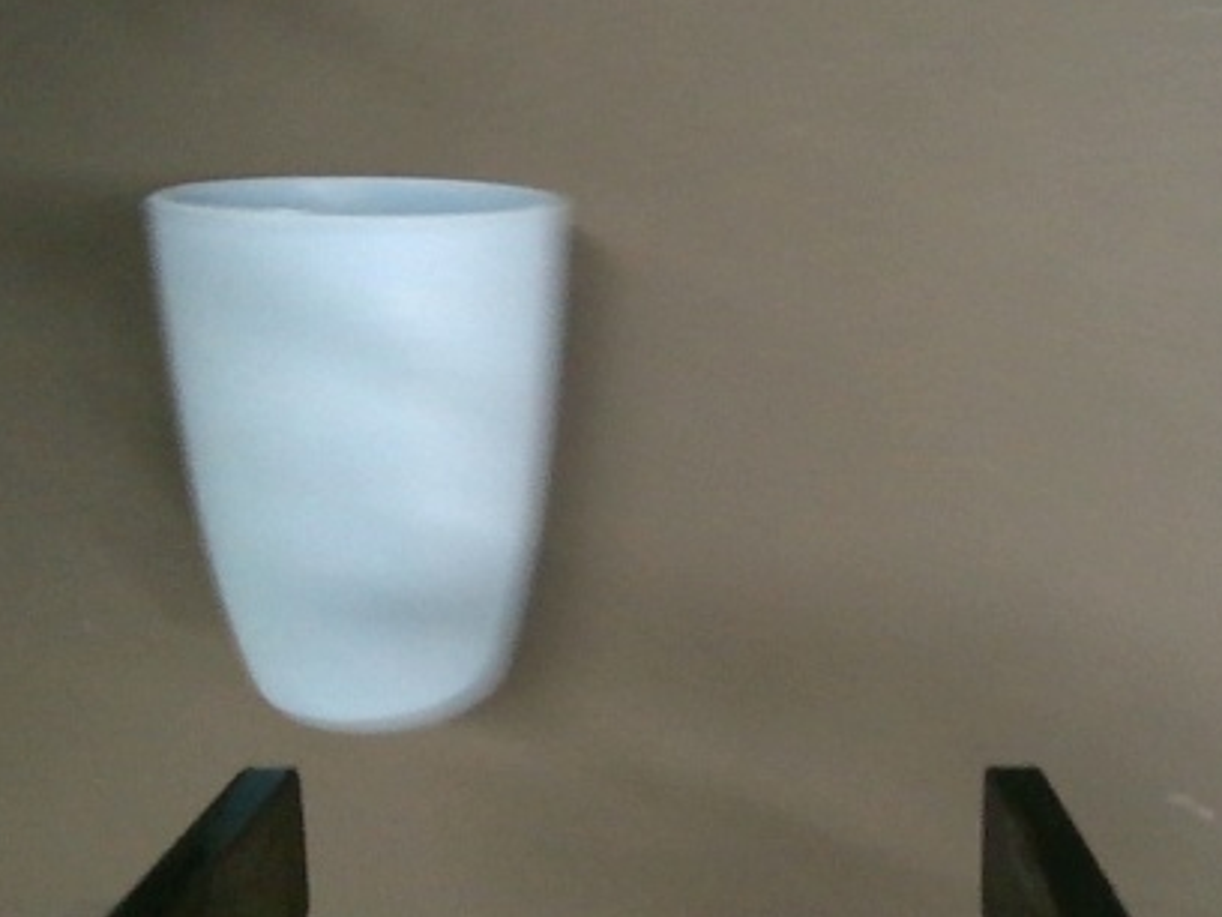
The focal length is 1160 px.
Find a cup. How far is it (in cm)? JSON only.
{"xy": [360, 322], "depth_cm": 19.6}
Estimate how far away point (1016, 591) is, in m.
0.30
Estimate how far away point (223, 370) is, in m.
0.20
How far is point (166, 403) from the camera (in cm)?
27.7
